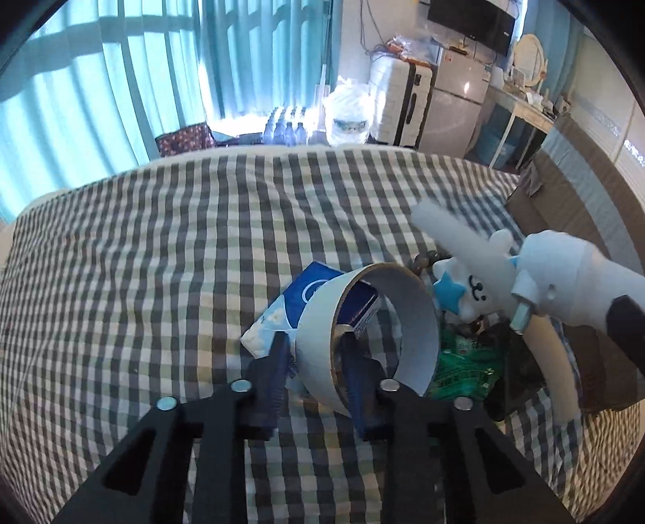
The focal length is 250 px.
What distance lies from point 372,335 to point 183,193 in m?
0.207

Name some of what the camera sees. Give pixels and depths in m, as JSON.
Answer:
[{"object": "checked cloth", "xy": [161, 262], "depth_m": 0.177}, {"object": "tissue pack", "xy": [282, 318], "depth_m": 0.145}]

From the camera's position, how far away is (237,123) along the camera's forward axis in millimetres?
1537

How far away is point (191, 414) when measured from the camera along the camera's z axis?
6.3 cm

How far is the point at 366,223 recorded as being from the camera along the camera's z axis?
20.2 centimetres

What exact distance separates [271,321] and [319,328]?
1.87 inches

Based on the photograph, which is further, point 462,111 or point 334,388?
point 462,111

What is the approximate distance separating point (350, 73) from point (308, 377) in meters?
1.845

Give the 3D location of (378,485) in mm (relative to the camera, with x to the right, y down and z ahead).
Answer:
(39, 125, 105)

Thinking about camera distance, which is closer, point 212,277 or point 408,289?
point 408,289

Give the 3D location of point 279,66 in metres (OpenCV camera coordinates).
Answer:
(-0.228, -1.447, 1.244)

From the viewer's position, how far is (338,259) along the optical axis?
0.613 feet

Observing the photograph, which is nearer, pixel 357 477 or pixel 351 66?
pixel 357 477

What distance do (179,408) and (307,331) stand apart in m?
0.067

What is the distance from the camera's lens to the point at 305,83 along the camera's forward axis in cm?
137.1

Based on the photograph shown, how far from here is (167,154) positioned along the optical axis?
1.068 m

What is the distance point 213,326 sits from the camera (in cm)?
14.8

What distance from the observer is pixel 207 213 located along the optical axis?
0.642 feet
